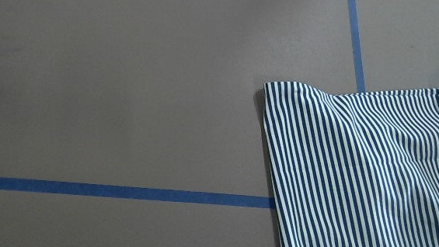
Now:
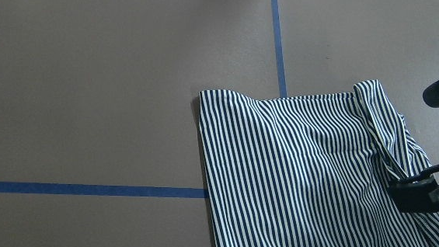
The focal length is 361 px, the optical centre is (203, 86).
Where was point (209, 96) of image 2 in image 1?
[276, 89]
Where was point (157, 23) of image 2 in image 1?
[215, 3]
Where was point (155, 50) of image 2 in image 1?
[213, 35]
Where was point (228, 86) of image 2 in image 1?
[296, 77]
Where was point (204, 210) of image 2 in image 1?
[270, 222]
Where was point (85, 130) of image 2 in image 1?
[134, 124]
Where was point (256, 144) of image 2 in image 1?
[331, 147]
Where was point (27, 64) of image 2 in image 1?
[72, 47]
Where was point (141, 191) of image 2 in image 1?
[198, 197]
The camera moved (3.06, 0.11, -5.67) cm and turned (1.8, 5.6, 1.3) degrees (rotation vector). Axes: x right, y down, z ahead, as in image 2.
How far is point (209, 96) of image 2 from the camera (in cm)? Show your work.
In image 1: (276, 89)
Lens distortion: small
With the camera's turn undone = (276, 89) rotated by (-1.8, -5.6, -1.3) degrees = (240, 99)
Parallax in x = 240 - 209 = 31 px
Pixels from centre = 240 - 203 = 37 px
Depth = (focal length * move right - pixels from centre * move ahead) / parallax = (361 * 3.06 - 37 * (-5.67)) / 31 = (1104.66 - (-209.79)) / 31 = 1314.45 / 31 = 42.4 cm
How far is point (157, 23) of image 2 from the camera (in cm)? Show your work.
In image 1: (215, 3)
Lens distortion: small
With the camera's turn undone = (215, 3) rotated by (-1.8, -5.6, -1.3) degrees = (178, 15)
Parallax in x = 178 - 157 = 21 px
Pixels from centre = 178 - 203 = -25 px
Depth = (focal length * move right - pixels from centre * move ahead) / parallax = (361 * 3.06 - (-25) * (-5.67)) / 21 = (1104.66 - 141.75) / 21 = 962.91 / 21 = 45.9 cm
